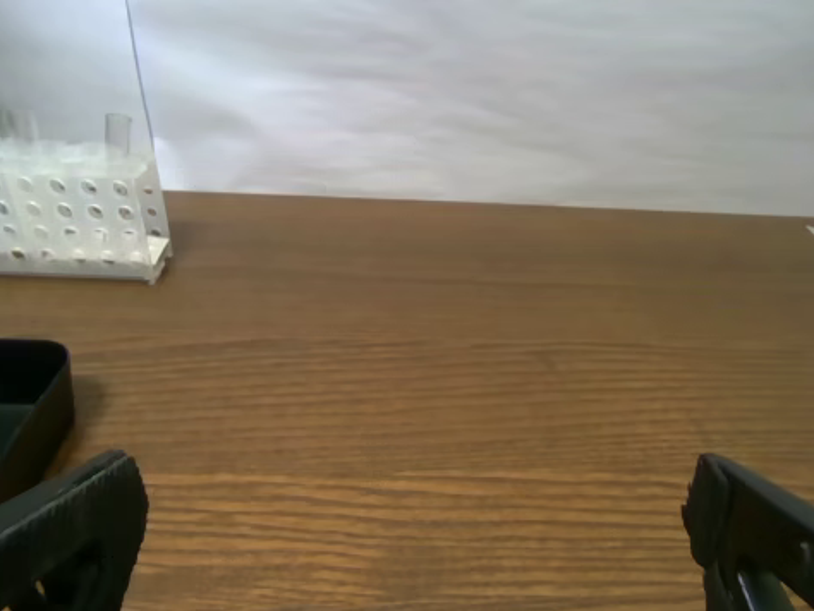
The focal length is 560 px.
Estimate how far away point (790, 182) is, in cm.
64.8
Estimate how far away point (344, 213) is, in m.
0.579
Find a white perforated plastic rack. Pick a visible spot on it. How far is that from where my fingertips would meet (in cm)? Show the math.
Where the fingertips would meet: pixel (418, 481), depth ≈ 9.8 cm
White perforated plastic rack: pixel (9, 206), depth ≈ 40.5 cm
Ahead = object depth - fingertip depth = 40.5 - 9.8 = 30.7 cm
Right of the fingertips ≈ -29.7 cm
Down from the fingertips ≈ -10.8 cm
Total distance = √(ahead² + right² + down²) = √(30.7² + (-29.7)² + (-10.8)²) = 44.1 cm
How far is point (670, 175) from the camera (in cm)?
63.3
